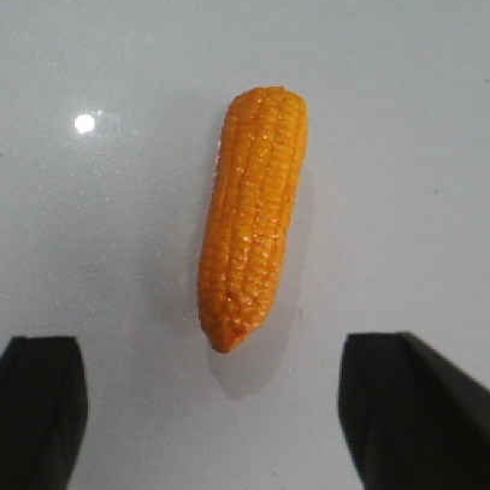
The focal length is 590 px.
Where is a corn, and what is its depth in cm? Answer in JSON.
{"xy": [263, 149], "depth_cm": 28.5}
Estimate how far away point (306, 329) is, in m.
0.298
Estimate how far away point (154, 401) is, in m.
0.282
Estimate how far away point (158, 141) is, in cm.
33.7
